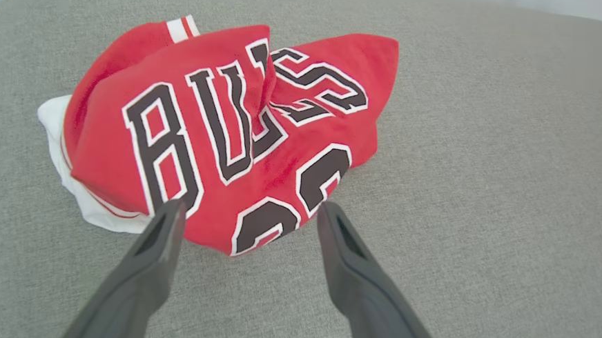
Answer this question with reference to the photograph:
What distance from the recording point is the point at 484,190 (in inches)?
11.26

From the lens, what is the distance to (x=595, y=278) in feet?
0.905

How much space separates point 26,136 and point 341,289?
216 millimetres

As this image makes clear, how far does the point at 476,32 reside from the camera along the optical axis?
0.397 m

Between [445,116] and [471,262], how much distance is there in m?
0.130

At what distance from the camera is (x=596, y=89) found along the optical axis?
418 mm

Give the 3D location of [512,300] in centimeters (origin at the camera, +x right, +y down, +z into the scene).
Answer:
(14.6, 9.1, 24.4)

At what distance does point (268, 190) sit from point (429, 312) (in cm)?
15.2

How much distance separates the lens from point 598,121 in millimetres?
383

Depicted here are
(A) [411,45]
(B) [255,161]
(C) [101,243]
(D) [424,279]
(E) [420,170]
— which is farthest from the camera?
(A) [411,45]

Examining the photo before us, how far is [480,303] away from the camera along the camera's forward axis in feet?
0.772

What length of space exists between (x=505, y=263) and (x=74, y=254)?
11.33 inches

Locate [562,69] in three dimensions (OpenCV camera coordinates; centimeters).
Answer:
(29.4, -11.2, 41.7)

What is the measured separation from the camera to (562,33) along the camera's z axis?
18.19 inches

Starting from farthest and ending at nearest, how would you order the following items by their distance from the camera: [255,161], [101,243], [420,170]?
[420,170] > [101,243] > [255,161]

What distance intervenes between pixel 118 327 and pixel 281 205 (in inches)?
3.29

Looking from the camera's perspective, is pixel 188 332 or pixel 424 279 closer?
pixel 188 332

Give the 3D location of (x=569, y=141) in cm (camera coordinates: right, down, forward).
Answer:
(25.5, -2.5, 34.9)

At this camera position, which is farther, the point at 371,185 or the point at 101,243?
the point at 371,185

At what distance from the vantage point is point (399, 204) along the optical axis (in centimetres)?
25.6

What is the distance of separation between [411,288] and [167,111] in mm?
188

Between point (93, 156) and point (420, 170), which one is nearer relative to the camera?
point (93, 156)

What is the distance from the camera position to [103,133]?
116 mm
